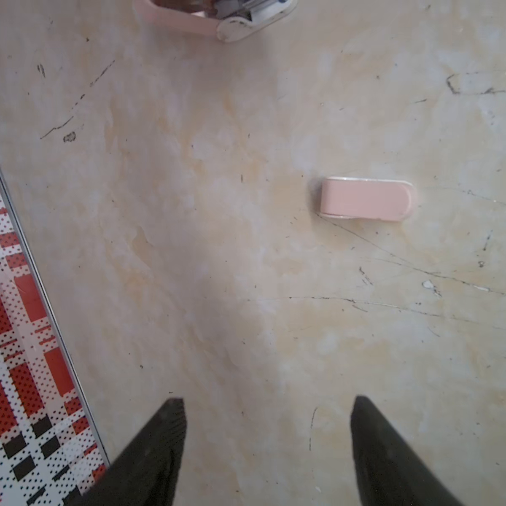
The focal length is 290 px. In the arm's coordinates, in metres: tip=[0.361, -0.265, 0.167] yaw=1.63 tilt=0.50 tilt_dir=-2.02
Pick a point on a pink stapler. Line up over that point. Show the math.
Pink stapler: pixel (354, 197)
Where the gripper would land: (350, 273)
Gap right in the image: about 0.005 m
Gap up in the image: about 0.059 m
Image right, in the arm's axes = (cos(yaw), sin(yaw)) = (cos(1.63), sin(1.63)) = (-0.059, 0.998)
Image up, in the arm's axes = (-sin(yaw), cos(yaw)) = (-0.998, -0.059)
Move = gap right * image right + gap up * image up = 0.005 * (-0.059, 0.998) + 0.059 * (-0.998, -0.059) = (-0.059, 0.002) m
Target = tip + move = (0.361, -0.265) + (-0.059, 0.002) = (0.302, -0.263) m
Length of the move = sqrt((-0.059)^2 + 0.002^2) = 0.059 m
Lined up to begin with (within 0.02 m)? 0.059 >= 0.02, so no
